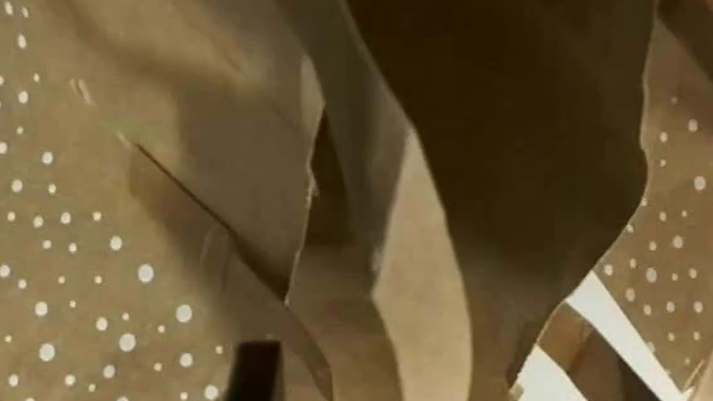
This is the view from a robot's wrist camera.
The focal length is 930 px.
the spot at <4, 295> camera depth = 31.1 centimetres
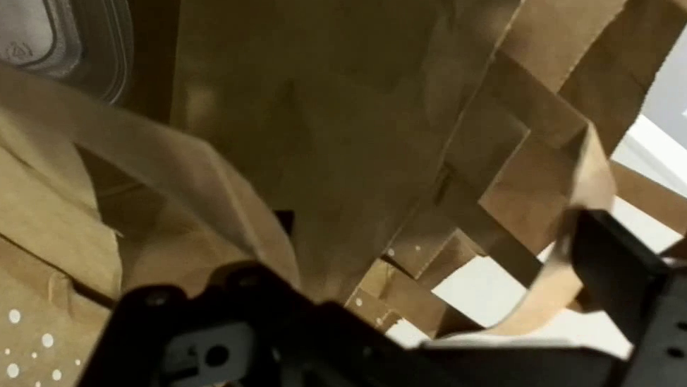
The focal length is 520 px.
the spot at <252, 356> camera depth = 11.8 centimetres
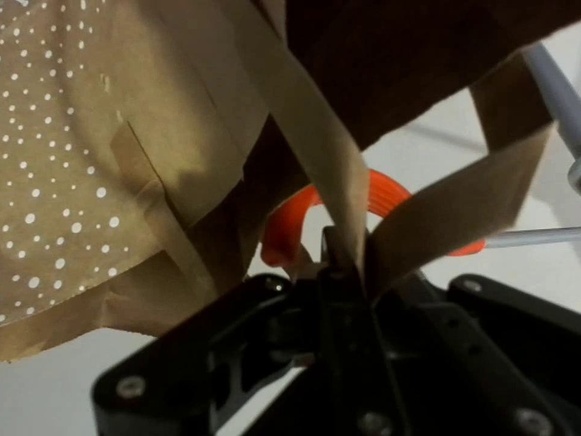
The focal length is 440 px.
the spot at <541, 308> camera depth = 11.5 centimetres
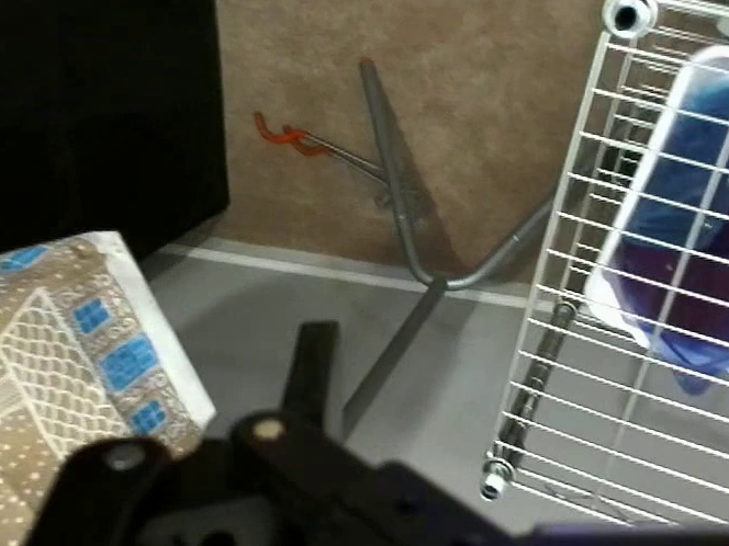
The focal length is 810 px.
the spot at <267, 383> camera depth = 144.2 centimetres
